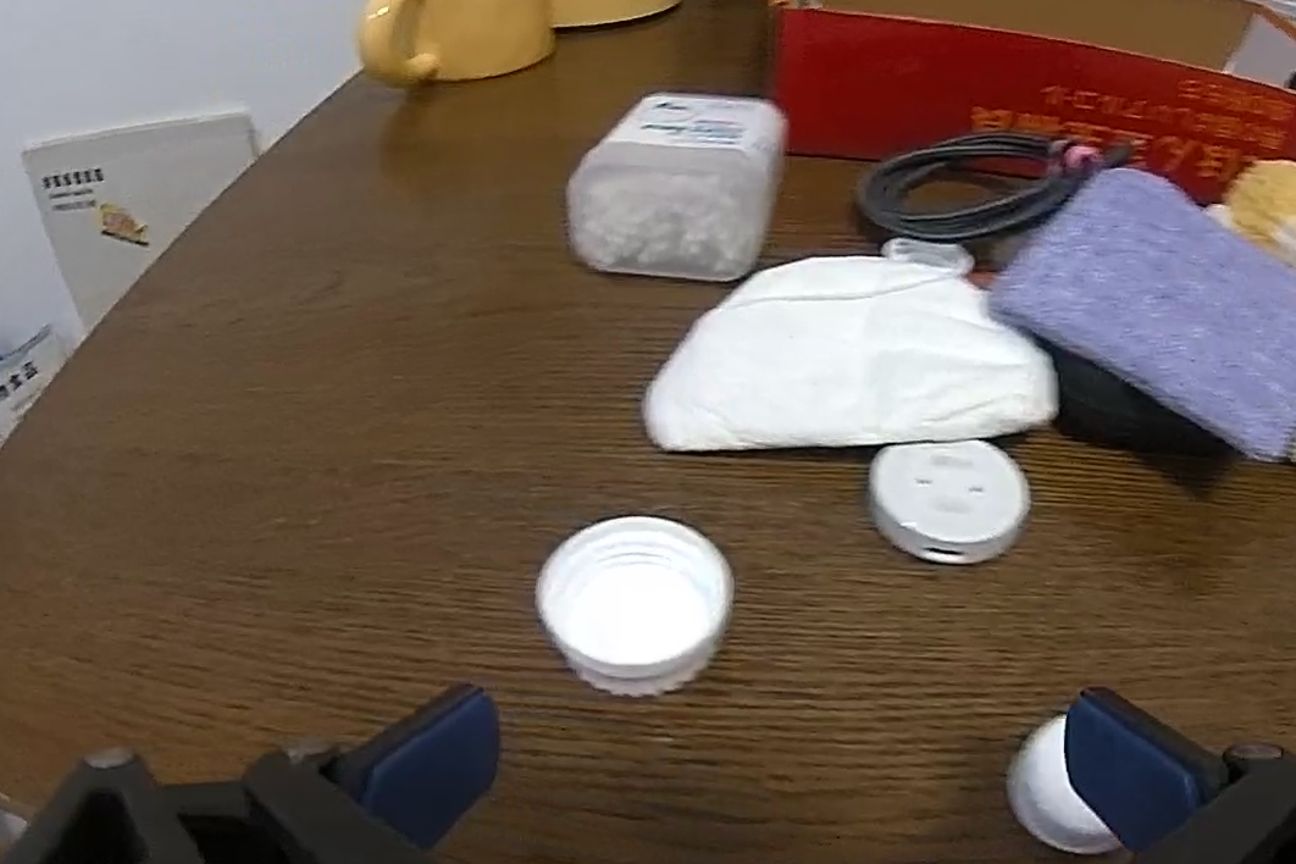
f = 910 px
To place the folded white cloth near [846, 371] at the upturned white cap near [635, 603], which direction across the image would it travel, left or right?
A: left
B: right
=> A
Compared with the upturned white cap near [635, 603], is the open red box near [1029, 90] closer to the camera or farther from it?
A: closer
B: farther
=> B
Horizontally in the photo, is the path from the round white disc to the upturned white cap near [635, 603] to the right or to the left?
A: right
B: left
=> B
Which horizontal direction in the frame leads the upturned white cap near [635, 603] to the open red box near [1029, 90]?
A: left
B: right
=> B
